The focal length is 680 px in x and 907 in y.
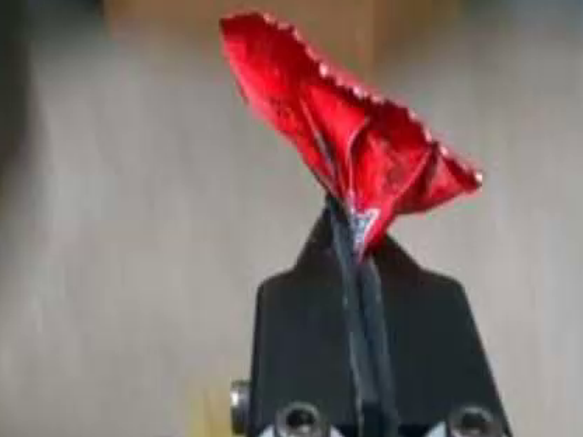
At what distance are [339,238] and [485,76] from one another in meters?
0.545

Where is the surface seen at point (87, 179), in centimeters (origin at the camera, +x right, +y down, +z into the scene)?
(-16.2, -2.2, 55.0)

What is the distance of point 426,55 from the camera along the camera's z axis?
680 millimetres

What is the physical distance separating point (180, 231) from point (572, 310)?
10.52 inches

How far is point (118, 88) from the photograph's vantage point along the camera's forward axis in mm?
656

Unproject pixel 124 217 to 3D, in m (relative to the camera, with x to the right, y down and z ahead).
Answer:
(-0.124, 0.000, 0.512)

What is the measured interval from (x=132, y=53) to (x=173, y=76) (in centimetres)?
6.7

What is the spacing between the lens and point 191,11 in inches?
30.94

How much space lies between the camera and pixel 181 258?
18.75 inches

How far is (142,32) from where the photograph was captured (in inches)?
29.39

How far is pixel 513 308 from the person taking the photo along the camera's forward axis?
0.414m

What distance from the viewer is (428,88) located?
0.631 m

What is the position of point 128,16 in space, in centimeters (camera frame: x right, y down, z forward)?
(-18.2, -17.0, 78.1)

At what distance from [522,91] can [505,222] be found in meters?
0.172

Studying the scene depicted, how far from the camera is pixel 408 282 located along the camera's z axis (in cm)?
12.4

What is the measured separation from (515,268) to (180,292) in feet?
0.724

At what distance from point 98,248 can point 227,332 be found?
0.122 meters

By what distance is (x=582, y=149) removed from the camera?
1.780ft
